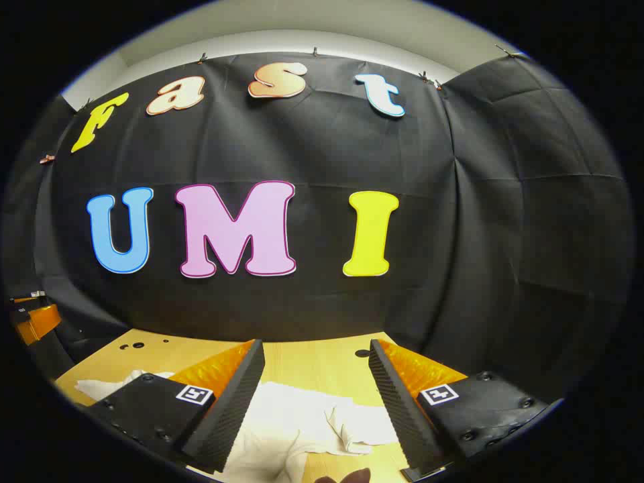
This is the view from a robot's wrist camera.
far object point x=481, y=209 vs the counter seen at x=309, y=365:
point x=481, y=209
